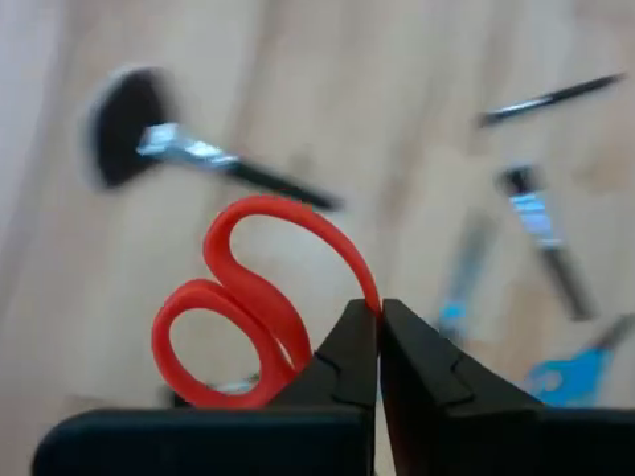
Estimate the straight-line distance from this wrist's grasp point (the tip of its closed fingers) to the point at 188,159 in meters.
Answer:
0.183

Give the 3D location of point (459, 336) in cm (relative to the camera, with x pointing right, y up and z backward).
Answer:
(10.1, -7.0, -29.9)

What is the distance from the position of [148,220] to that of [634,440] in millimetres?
253

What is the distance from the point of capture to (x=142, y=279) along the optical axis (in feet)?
0.823

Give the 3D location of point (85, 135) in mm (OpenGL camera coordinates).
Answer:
(-129, 57, -244)

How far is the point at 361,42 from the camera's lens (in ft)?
0.940

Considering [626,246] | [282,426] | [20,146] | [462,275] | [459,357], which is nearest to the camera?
[282,426]

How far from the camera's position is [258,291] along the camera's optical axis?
112 millimetres

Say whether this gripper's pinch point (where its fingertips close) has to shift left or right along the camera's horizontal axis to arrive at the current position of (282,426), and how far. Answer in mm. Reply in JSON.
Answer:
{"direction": "left", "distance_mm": 18}

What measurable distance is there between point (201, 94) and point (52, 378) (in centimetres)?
18.2

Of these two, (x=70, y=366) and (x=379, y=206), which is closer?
(x=70, y=366)

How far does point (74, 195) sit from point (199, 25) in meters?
0.123

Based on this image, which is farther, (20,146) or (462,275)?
(462,275)

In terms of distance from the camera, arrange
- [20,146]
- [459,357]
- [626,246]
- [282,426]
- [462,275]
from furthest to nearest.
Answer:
[626,246], [462,275], [20,146], [459,357], [282,426]

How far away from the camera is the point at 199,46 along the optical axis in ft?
0.857

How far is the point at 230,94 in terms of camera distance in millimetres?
265

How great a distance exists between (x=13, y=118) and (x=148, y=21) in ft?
0.301

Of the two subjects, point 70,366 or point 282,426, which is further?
point 70,366

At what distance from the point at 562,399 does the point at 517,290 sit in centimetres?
9.5

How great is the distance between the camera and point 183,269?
0.840 ft

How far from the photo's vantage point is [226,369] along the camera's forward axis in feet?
0.856

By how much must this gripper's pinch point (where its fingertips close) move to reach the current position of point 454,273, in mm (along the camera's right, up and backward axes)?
(82, -5, -190)

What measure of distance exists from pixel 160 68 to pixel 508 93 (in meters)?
0.242

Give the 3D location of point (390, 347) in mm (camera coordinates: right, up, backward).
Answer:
(14, -21, -83)

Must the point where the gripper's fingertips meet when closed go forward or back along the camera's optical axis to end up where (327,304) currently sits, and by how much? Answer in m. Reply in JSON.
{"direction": "forward", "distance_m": 0.168}

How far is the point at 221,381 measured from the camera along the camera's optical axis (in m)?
0.260

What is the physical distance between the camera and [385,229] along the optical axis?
287 mm
